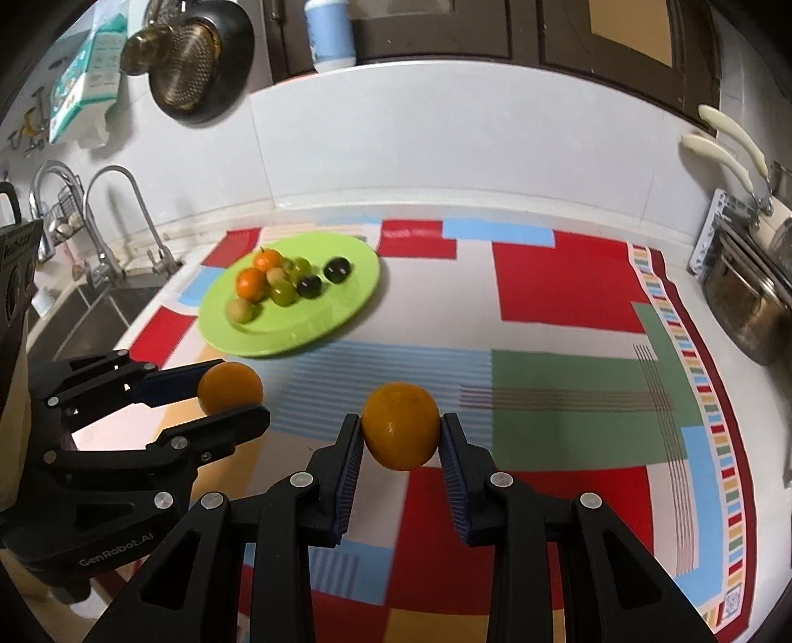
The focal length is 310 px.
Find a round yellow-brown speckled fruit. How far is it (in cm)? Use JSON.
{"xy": [400, 420], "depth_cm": 10.4}
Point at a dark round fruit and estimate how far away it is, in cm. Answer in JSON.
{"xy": [339, 268], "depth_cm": 31.6}
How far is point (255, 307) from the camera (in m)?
0.314
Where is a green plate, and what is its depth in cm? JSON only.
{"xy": [278, 329], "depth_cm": 28.7}
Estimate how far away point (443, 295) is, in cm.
31.2
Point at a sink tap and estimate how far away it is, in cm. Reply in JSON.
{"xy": [166, 264], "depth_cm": 42.5}
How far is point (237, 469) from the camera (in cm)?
19.2
